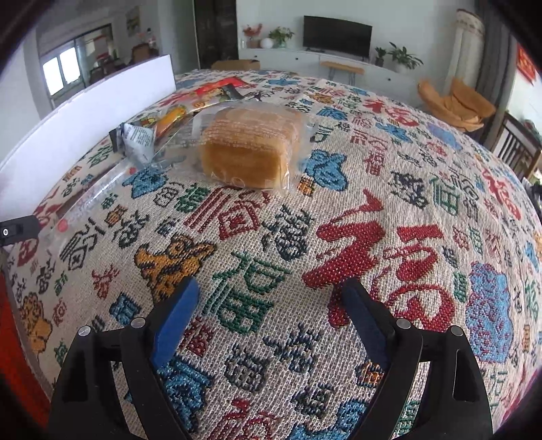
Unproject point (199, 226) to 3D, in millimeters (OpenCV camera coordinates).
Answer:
(-48, 2, 143)

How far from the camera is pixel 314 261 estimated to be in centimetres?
12.6

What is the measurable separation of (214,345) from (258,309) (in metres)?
0.032

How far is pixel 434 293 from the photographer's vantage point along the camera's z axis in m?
0.106

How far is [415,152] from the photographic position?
0.213m

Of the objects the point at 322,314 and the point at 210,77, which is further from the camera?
the point at 210,77

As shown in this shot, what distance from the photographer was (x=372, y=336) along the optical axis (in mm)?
69

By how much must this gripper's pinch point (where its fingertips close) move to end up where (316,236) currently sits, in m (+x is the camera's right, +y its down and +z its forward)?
(0.032, -0.028, 0.008)

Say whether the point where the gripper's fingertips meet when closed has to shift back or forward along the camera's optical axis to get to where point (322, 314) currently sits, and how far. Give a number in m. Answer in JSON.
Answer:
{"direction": "back", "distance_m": 0.025}

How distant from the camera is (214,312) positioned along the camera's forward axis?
0.106 meters

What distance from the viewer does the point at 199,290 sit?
11.1 centimetres

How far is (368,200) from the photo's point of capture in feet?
0.521

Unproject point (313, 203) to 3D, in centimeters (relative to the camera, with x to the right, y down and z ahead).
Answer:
(3.4, -1.5, 15.6)

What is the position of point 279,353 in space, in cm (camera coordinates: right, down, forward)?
(0.6, 6.6, 9.3)

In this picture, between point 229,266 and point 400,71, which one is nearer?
point 229,266

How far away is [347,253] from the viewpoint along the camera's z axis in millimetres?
130

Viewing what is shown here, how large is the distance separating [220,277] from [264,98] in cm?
30.7

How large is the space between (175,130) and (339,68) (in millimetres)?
2513

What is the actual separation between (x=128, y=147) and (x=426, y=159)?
363mm

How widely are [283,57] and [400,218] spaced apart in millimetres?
2930

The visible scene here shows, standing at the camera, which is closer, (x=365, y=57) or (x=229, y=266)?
(x=229, y=266)

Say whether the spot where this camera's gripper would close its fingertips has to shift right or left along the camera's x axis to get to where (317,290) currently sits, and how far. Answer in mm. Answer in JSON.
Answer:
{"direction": "right", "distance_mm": 27}

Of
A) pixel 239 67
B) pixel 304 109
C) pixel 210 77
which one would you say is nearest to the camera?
pixel 304 109

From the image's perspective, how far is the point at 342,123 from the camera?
245 mm

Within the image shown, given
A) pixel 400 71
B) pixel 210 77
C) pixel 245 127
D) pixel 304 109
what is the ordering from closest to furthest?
pixel 245 127 → pixel 304 109 → pixel 210 77 → pixel 400 71

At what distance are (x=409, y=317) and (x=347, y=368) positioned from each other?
5.1cm

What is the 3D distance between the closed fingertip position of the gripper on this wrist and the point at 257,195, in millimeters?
67
